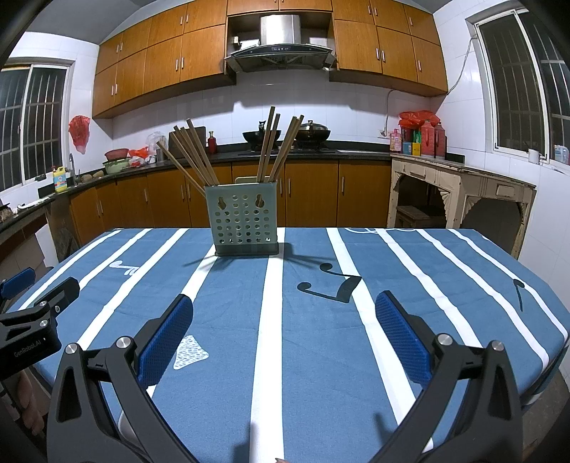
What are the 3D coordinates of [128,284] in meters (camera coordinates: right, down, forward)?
(-0.288, 0.098, 0.322)

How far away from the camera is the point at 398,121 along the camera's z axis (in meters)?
1.816

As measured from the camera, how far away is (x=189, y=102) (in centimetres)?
181.2

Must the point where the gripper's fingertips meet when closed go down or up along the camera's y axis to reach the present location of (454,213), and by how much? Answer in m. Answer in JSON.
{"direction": "up", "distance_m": 0.113}

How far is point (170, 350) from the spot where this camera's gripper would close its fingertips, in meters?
0.075

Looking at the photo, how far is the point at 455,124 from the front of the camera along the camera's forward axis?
138.8 cm

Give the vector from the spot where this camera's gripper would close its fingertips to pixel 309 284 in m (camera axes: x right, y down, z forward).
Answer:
(0.038, 0.048, 0.214)

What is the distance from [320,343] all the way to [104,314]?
0.326 m

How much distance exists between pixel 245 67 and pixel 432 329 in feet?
7.085

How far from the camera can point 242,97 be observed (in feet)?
5.911

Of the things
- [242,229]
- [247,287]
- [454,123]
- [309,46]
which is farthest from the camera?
[454,123]

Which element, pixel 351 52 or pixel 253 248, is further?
pixel 351 52

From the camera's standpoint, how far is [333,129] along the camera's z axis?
1.896 m

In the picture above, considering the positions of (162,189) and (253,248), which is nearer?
(253,248)

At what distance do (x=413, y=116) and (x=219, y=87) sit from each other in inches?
75.15

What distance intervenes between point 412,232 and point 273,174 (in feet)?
1.361

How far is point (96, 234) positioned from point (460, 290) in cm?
212.8

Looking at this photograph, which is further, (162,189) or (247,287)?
(162,189)

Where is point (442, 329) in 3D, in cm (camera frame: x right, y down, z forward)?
(21.2, 13.3, 21.7)

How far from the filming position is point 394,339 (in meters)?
0.084

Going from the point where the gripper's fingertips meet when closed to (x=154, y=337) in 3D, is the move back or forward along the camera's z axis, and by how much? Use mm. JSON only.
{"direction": "back", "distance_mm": 60}

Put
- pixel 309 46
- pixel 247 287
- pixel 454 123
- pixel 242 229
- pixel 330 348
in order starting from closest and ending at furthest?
pixel 330 348 → pixel 247 287 → pixel 242 229 → pixel 309 46 → pixel 454 123

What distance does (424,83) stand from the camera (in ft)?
4.380

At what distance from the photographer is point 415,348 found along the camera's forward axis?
64mm

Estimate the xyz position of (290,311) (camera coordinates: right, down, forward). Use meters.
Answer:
(0.008, 0.109, 0.285)

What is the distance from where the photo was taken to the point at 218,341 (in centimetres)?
23.2

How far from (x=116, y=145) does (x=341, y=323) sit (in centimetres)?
294.9
